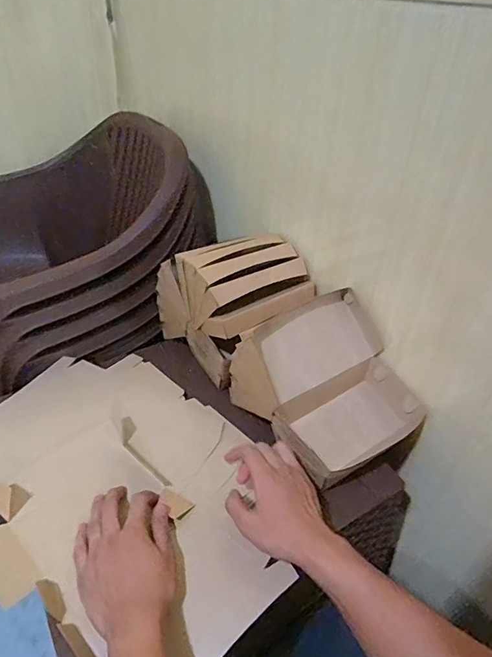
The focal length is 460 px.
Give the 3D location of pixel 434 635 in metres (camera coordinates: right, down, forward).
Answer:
(0.161, 0.262, 0.389)

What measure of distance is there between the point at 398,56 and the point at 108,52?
36.38 inches

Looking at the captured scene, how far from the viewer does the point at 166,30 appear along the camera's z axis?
921mm

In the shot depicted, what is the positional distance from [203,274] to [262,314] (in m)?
0.103

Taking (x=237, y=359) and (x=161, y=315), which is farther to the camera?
(x=161, y=315)

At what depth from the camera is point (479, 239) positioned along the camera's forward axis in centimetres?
49.5

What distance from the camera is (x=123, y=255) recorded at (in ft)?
2.619

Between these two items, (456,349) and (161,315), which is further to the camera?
(161,315)

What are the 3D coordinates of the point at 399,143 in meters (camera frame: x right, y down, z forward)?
(0.182, -0.220, 0.540)

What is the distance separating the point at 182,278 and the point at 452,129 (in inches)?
16.47

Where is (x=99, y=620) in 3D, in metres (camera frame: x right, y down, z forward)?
(-0.142, 0.283, 0.443)

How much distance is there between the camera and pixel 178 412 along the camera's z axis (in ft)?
2.238

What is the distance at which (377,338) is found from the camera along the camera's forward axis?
670mm

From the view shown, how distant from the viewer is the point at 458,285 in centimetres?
54.7

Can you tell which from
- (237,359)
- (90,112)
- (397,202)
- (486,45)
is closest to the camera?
(486,45)

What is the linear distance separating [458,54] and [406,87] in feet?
0.213

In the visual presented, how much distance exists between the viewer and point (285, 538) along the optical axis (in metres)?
0.457

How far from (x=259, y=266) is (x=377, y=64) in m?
0.310

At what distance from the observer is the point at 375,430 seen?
2.112ft

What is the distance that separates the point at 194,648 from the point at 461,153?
0.572 m

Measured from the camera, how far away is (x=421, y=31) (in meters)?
0.472

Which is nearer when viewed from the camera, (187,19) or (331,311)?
(331,311)

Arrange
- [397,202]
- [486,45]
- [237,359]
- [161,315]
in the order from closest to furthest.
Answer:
[486,45] < [397,202] < [237,359] < [161,315]
